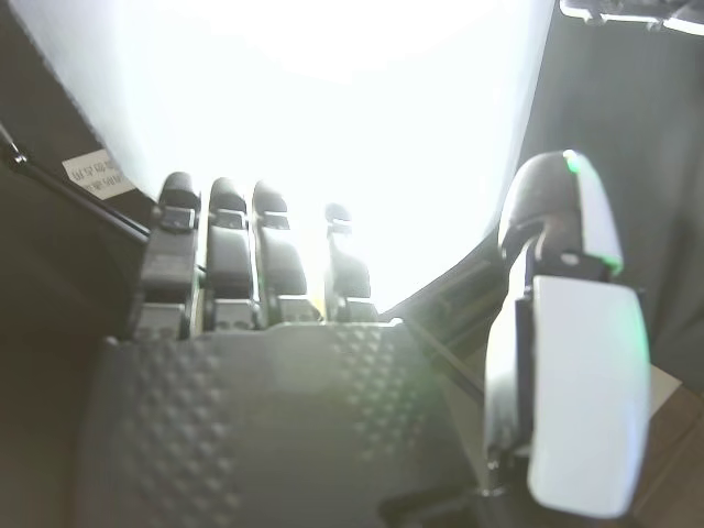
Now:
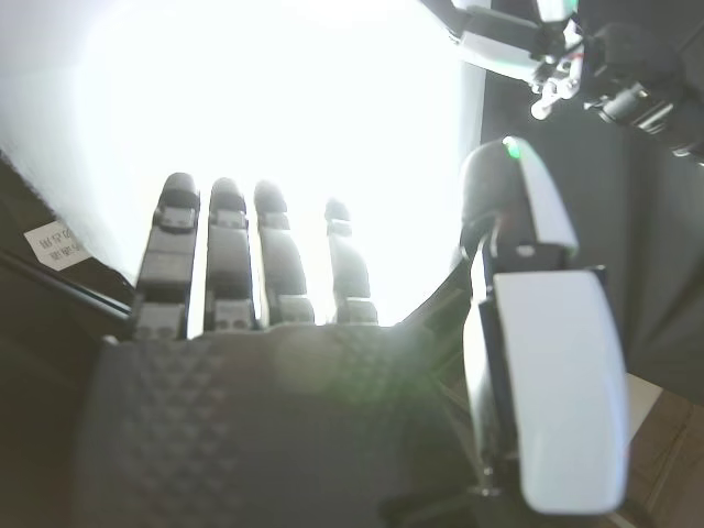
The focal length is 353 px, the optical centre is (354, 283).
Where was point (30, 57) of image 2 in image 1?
out of view
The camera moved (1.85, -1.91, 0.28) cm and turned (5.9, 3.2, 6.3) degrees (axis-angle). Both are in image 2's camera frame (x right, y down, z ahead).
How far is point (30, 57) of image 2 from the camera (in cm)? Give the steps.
Same point in image 1: out of view, so can't triangulate
Depth by eye ≈ 25.1 cm
